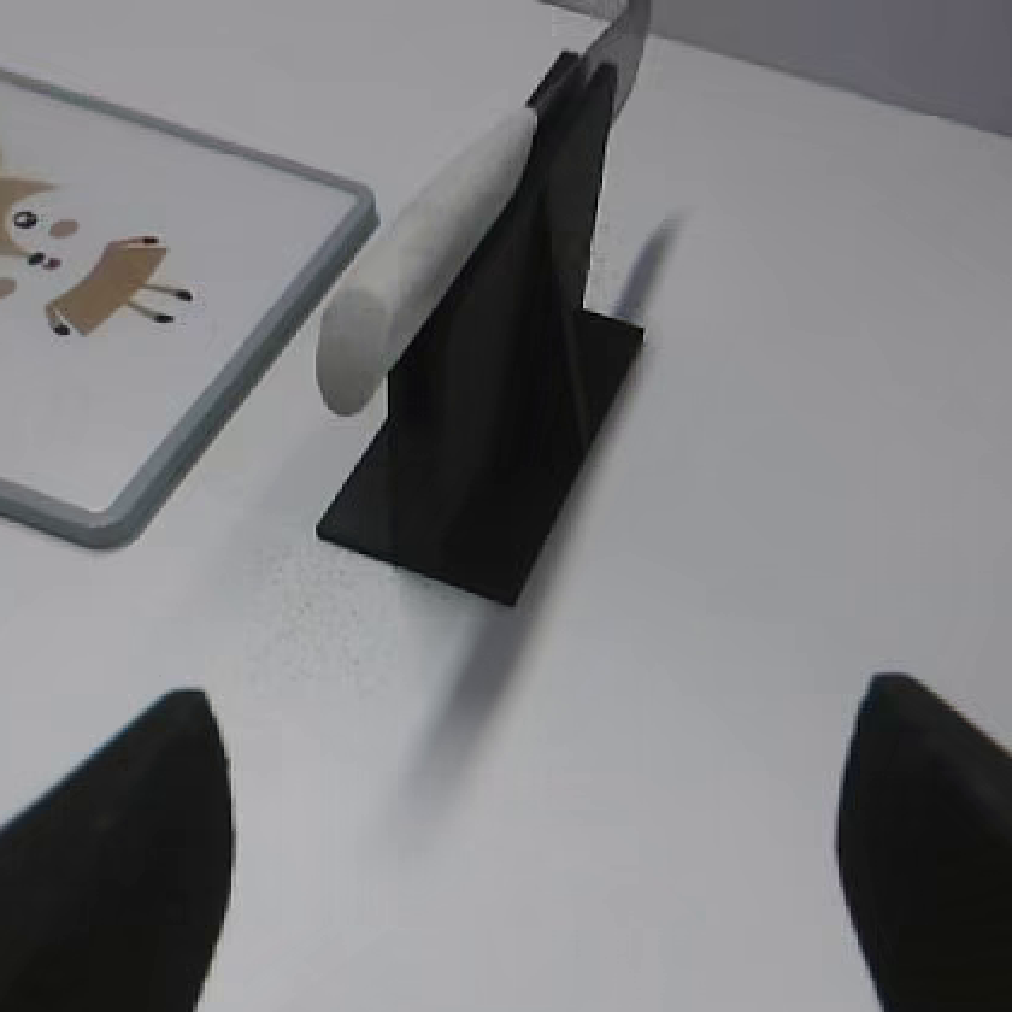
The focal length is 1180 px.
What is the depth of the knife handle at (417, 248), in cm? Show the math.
Physical size ≈ 2.2 cm
Edges: (384, 226), (455, 275)
Size in pixels = sqrt((455 - 384)^2 + (275 - 226)^2) = 86 px
Distance from the camera = focal length * physical size / size in pixels = 1180 * 2.2 / 86 = 30.2 cm
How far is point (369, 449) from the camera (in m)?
0.45
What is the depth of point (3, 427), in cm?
43.4
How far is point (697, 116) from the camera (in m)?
0.60
